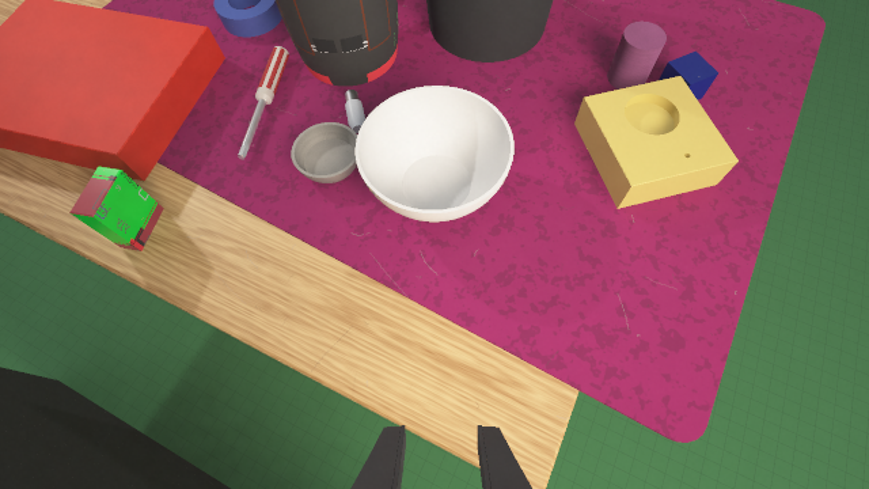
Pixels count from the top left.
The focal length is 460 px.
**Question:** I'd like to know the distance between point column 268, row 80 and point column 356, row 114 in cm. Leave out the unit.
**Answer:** 8.8

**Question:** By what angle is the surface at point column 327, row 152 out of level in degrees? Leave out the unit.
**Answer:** 0

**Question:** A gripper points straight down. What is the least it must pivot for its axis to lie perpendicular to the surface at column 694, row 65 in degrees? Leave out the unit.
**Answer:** 0

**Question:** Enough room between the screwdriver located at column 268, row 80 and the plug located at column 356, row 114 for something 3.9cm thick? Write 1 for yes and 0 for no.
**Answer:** 1

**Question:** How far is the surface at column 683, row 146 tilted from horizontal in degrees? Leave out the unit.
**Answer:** 0

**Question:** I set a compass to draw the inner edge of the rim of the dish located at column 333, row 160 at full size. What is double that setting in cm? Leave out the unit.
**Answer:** 4.8

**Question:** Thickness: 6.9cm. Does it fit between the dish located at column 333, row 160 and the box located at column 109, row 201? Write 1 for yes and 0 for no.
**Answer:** 1

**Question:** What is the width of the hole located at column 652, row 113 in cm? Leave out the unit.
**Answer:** 4.0

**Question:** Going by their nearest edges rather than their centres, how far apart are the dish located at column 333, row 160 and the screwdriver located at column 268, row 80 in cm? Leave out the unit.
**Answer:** 4.0

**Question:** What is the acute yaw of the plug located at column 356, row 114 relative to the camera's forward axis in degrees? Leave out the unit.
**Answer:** 9

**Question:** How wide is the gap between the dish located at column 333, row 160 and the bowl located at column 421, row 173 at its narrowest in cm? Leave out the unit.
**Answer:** 2.2

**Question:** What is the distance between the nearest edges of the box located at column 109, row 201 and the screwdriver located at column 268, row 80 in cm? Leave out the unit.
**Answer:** 6.8

